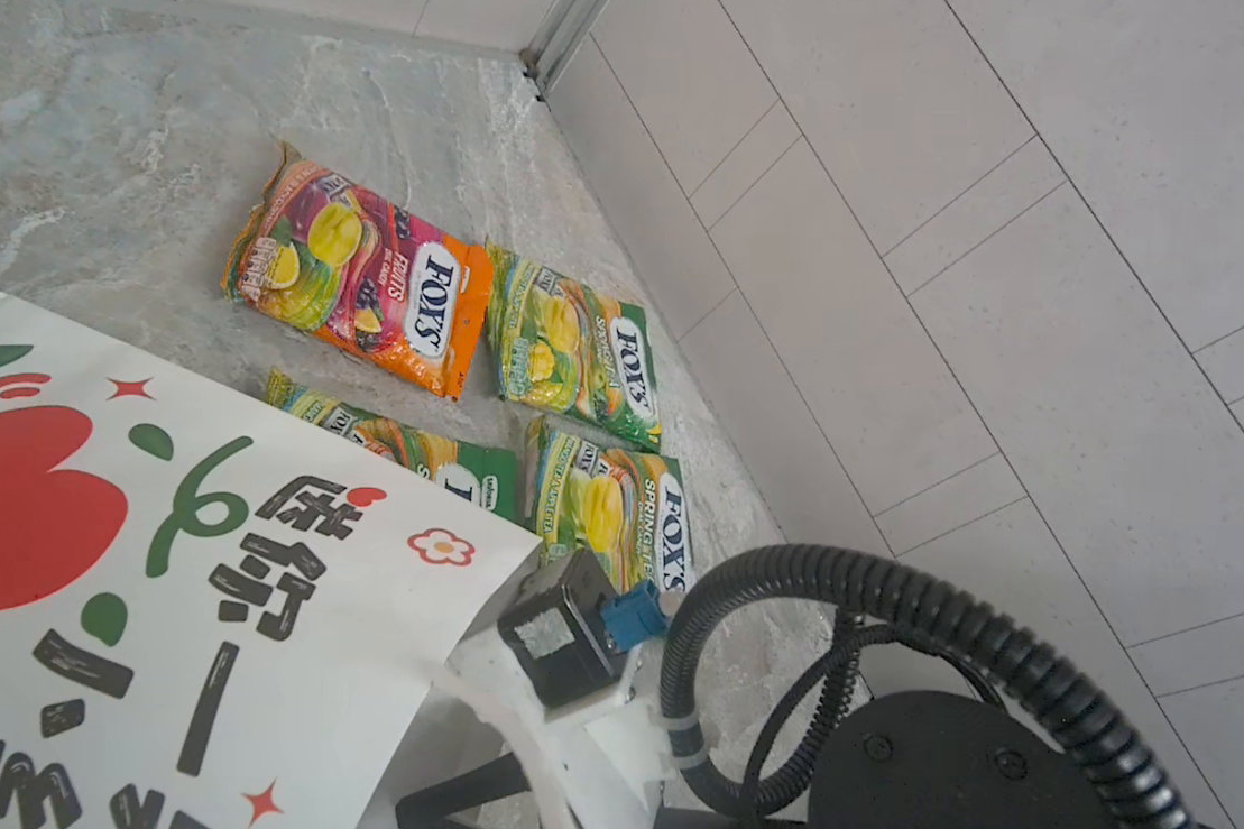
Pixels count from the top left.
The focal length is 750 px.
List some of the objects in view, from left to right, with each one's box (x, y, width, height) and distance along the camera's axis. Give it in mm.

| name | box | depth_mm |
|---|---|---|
| orange candy packet | [225, 144, 270, 255] | 499 |
| green candy packet | [262, 370, 261, 154] | 521 |
| green candy packet | [488, 245, 174, 207] | 600 |

